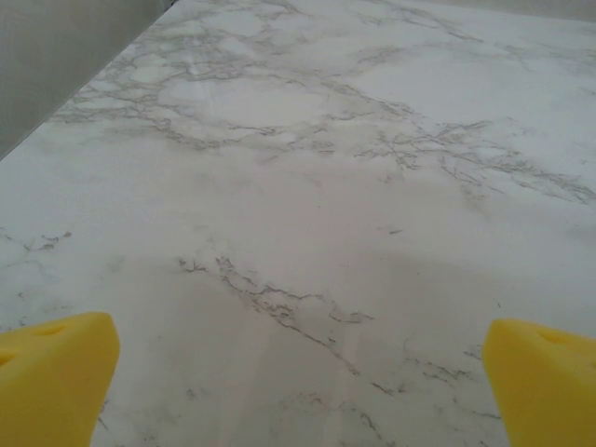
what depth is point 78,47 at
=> The camera is 31.3 centimetres from point 78,47.
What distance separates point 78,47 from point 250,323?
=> ~30.1 centimetres
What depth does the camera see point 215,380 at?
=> That's 14.8 centimetres.
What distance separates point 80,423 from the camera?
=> The camera is 8.1 centimetres from point 80,423.
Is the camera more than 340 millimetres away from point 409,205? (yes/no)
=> No.
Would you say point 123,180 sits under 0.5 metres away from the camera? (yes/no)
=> Yes.
